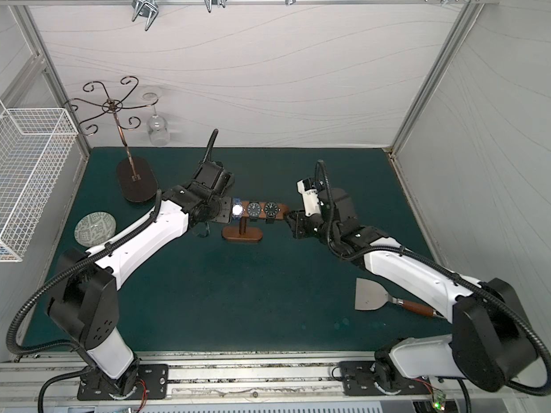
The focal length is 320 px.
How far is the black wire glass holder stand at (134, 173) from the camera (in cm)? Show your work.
Edge pixels: (115, 173), (152, 173)
Physical size ≈ 12.7 cm
Size in pixels = 152 − 115 = 37 px
Distance from the camera = focal length × physical size ÷ size in pixels = 320 × 12.7 ÷ 37 = 109.8 cm
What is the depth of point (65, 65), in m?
1.00
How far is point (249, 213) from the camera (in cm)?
87.9
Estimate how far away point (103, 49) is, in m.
0.96
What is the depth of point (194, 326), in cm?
83.3
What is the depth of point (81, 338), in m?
0.45
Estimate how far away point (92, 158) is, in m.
1.23
